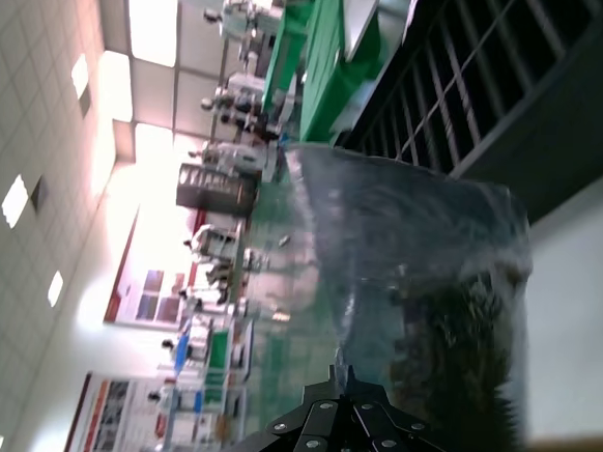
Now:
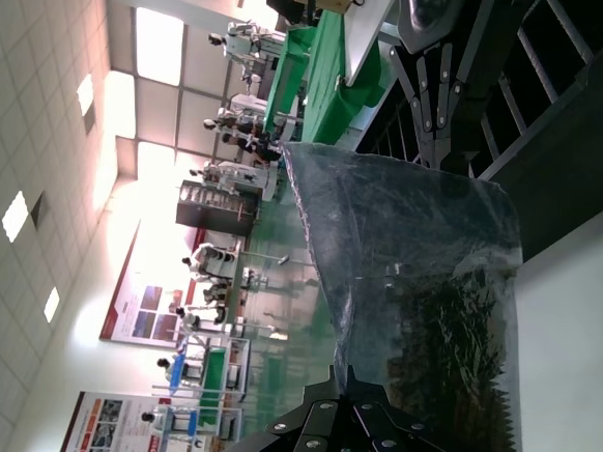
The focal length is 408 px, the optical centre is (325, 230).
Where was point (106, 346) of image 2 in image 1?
[110, 329]
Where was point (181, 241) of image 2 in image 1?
[182, 223]
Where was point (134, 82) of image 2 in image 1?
[129, 63]
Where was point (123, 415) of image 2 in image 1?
[130, 395]
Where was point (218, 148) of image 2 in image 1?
[216, 129]
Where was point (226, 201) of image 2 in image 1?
[225, 183]
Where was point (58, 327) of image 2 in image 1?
[62, 310]
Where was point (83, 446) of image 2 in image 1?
[92, 425]
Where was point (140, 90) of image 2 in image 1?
[135, 71]
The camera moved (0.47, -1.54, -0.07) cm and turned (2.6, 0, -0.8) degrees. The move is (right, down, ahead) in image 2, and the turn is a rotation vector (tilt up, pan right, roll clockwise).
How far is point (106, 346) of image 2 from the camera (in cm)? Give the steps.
Match in image 1: (110, 329)
Lens distortion: small
Corrected for the turn = (110, 329) rotated by (-2.6, 0, 0.8) degrees = (106, 346)
Shift in x = 106 - 106 = 0 px, too small to triangulate
Depth by eye ≈ 724.7 cm
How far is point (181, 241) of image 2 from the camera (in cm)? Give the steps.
Match in image 1: (182, 223)
Lens distortion: small
Corrected for the turn = (182, 223) rotated by (-2.6, 0, 0.8) degrees = (182, 240)
Shift in x = 182 - 181 = 1 px, too small to triangulate
Depth by eye ≈ 862.6 cm
